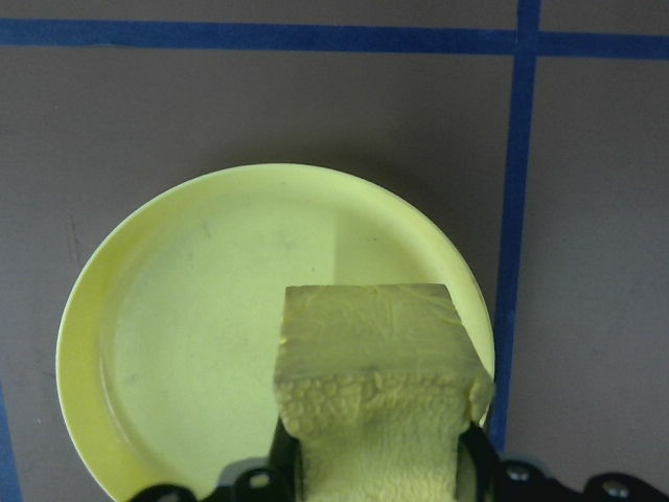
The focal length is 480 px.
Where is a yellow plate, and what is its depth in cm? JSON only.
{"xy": [168, 337], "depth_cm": 21.3}
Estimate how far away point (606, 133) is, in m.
0.211
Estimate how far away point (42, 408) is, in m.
0.219
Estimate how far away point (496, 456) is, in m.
0.120
